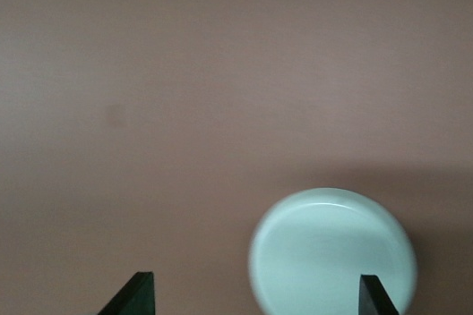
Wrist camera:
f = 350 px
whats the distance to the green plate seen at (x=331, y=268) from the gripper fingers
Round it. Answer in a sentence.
The Euclidean distance from the gripper fingertips to the green plate seen at (x=331, y=268) is 23cm.
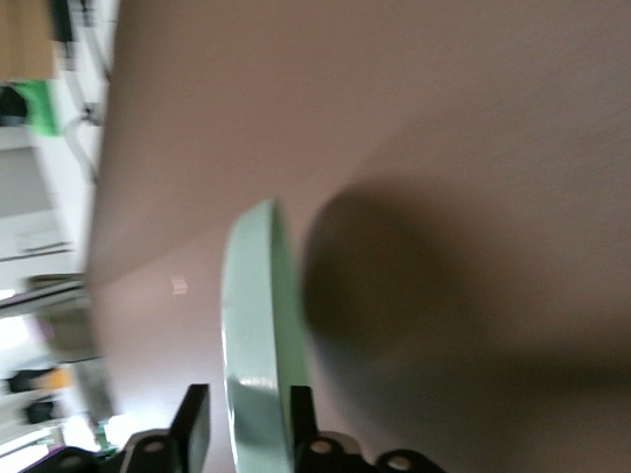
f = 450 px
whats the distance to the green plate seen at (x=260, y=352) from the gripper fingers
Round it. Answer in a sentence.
The Euclidean distance from the gripper fingertips to the green plate seen at (x=260, y=352) is 2cm.
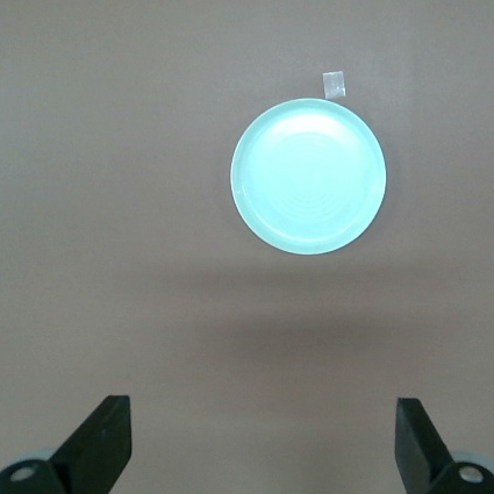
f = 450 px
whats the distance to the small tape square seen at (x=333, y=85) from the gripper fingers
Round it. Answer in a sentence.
The Euclidean distance from the gripper fingertips to the small tape square seen at (x=333, y=85) is 44cm.
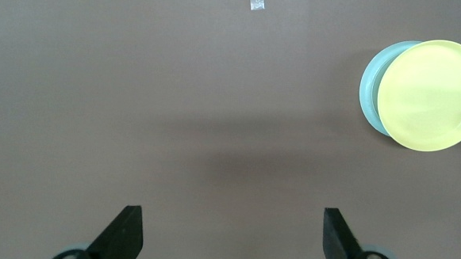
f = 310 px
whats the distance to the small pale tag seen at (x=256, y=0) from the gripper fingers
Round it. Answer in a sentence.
The Euclidean distance from the gripper fingertips to the small pale tag seen at (x=256, y=0) is 44cm.
